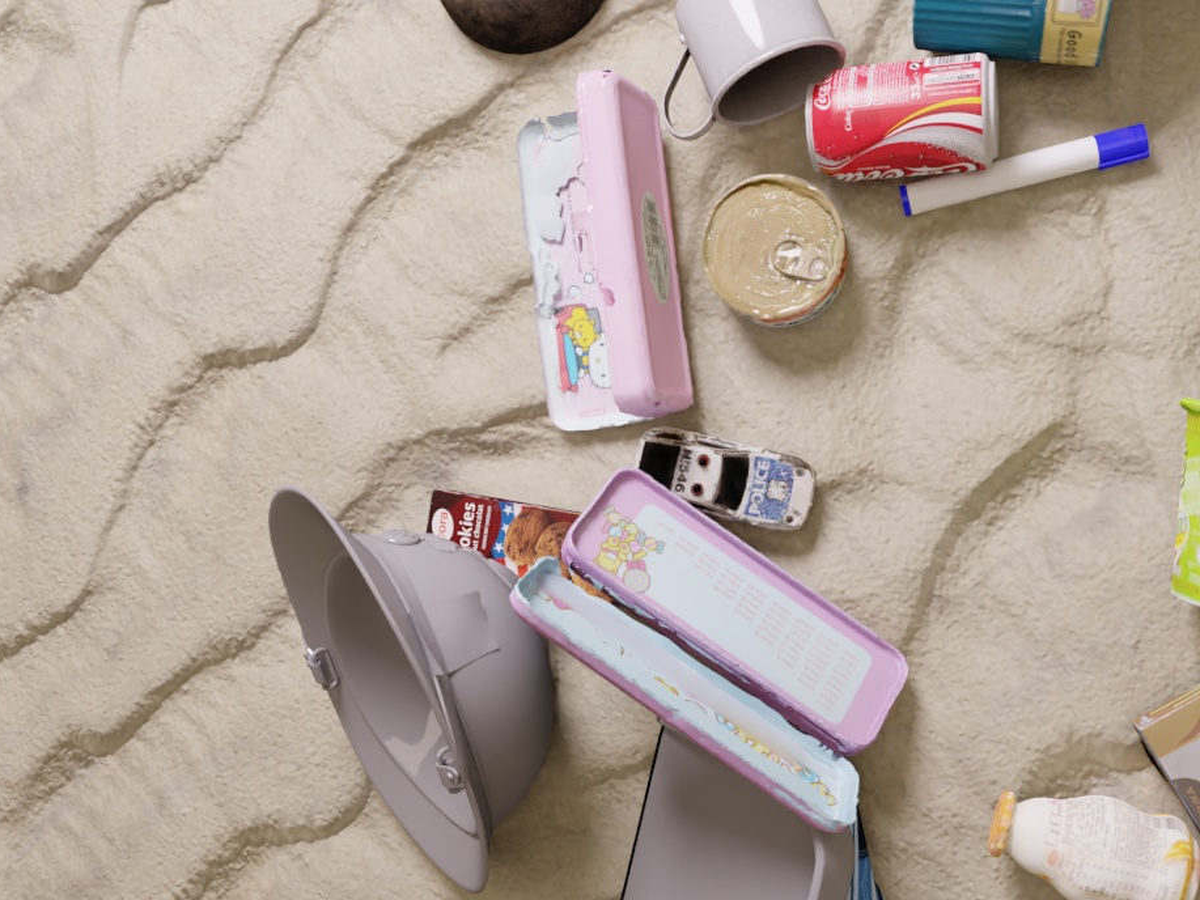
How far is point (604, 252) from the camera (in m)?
0.682
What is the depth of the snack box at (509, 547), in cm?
74.7
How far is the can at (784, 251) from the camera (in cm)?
71.8
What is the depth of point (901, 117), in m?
0.660
